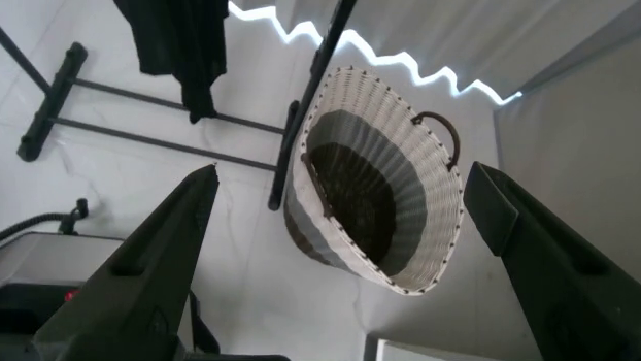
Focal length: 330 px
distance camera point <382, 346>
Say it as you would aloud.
Ninety-two centimetres.

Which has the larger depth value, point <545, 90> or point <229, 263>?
Point <545, 90>.

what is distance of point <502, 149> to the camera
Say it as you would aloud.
One hundred forty centimetres.

